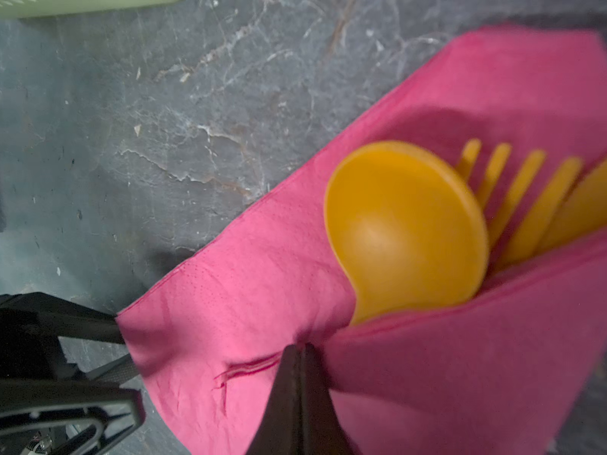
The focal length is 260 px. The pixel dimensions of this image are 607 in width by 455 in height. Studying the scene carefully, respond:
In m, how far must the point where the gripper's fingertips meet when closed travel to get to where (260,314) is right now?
0.022

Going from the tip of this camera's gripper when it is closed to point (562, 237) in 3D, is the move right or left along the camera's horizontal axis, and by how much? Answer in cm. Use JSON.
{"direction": "right", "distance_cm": 5.4}

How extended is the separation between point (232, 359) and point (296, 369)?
47mm

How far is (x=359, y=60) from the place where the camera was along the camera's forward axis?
0.072m

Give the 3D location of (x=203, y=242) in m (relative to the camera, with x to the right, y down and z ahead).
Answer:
(-0.046, 0.006, 0.117)

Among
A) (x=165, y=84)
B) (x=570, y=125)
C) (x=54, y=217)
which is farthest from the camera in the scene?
(x=54, y=217)

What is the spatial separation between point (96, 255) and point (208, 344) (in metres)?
0.114

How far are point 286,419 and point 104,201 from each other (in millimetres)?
159

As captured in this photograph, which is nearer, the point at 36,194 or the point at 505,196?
the point at 505,196

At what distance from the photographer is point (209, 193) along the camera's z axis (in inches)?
4.32

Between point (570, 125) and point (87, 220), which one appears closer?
point (570, 125)

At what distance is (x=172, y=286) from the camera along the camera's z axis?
129 mm

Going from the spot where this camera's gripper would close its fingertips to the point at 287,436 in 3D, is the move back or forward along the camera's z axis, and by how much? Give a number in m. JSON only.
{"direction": "back", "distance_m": 0.037}

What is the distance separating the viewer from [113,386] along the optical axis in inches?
4.04

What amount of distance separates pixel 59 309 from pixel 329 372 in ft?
0.468

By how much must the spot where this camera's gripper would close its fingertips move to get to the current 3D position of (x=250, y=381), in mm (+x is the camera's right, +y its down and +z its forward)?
(-20, 12, 11)

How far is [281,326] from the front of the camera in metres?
0.099

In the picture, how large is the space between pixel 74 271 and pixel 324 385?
0.716ft

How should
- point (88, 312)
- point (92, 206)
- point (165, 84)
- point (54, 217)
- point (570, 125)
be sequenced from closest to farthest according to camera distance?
point (570, 125) < point (165, 84) < point (88, 312) < point (92, 206) < point (54, 217)

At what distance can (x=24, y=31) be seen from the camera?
0.167 meters

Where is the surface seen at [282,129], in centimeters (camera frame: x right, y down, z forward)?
(-0.7, -3.2, 8.7)

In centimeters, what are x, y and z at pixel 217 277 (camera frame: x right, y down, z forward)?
(-3.8, 2.0, 11.2)

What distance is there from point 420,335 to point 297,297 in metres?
0.042

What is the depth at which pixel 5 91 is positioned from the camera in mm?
201

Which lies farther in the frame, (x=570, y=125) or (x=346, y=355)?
(x=346, y=355)

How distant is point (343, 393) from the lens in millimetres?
80

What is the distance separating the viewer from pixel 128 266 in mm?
154
